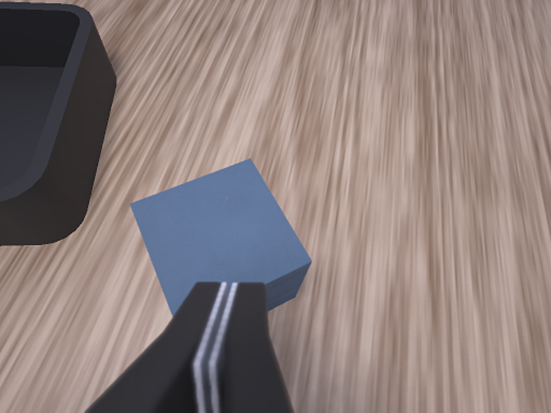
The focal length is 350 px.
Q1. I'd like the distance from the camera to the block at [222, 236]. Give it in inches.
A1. About 5.3 in.

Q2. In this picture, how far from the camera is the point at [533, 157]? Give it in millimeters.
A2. About 238 mm.

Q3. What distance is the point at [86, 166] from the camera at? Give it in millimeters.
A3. About 195 mm.

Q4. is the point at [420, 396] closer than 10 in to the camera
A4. Yes.

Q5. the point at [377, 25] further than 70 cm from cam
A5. No.

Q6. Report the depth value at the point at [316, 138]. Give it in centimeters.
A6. About 23.3 cm.

